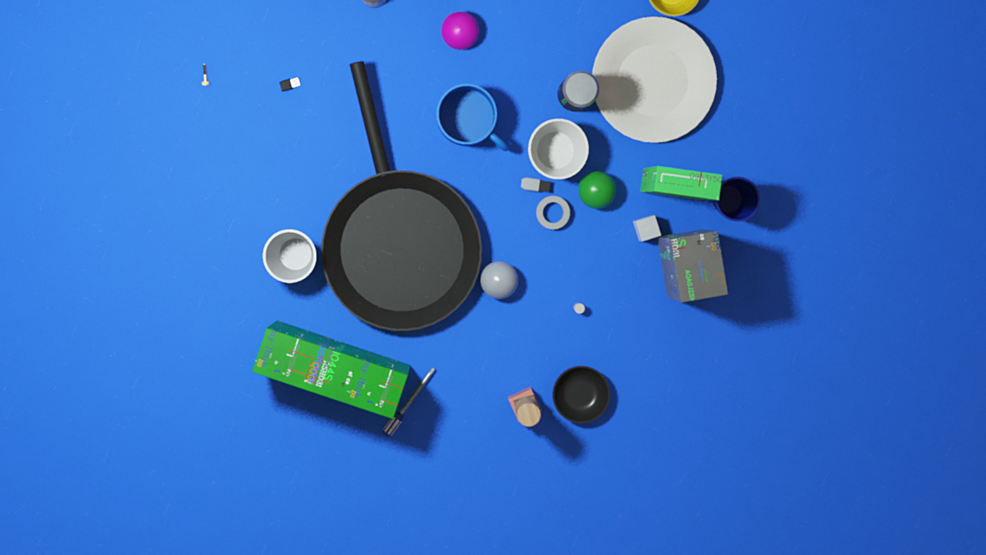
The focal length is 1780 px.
Prompt: What depth does the camera see the block near <646, 228> at (metres)? Leave out the unit.
Response: 2.66

Prompt: What distance separates the pan near <398, 240> from the camera (metres)? Leave out the unit.
Response: 2.69

Prompt: From the camera, how far is the ball near <597, 190> (metres)? Leave out the unit.
Response: 2.64

Prompt: Need depth of the point at <159, 89> from the camera. Measure in metres. Leave out the unit.
Response: 2.68

Prompt: How far is the block near <646, 228> away from the ball near <597, 190> (metres)? Leave out the unit.
Response: 0.10

Prompt: What is the depth value of the point at <510, 58> (metres)? Leave out the unit.
Response: 2.69

